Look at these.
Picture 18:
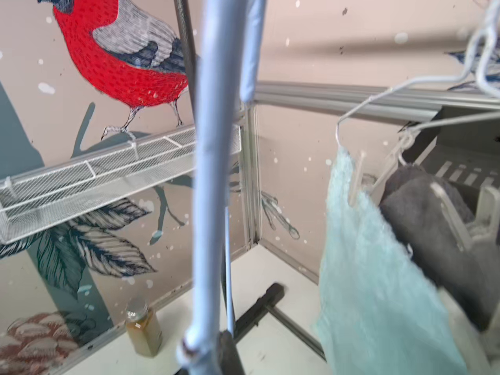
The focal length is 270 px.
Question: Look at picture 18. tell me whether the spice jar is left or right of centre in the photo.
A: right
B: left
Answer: B

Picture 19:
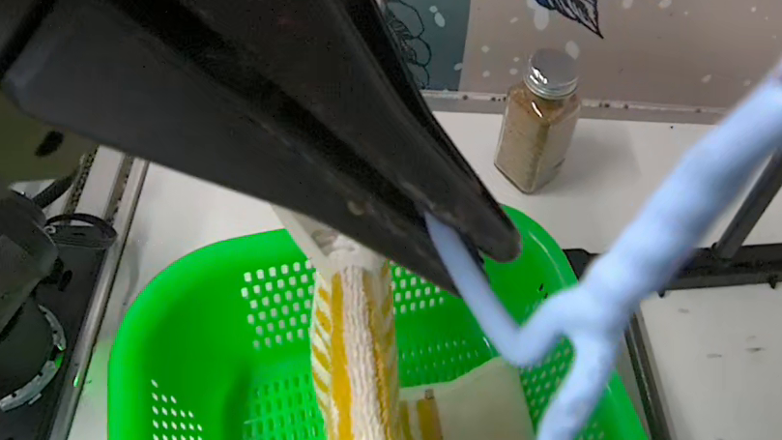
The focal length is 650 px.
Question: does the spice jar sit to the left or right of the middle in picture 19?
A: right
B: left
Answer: A

